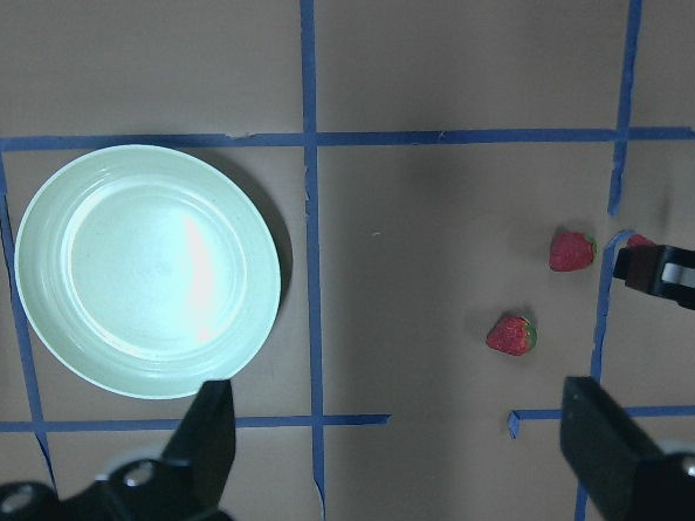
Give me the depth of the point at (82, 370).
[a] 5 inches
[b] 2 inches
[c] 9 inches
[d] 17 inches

d

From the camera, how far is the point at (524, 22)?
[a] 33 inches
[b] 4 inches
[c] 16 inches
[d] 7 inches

c

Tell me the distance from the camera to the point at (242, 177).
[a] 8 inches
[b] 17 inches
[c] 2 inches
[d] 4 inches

b

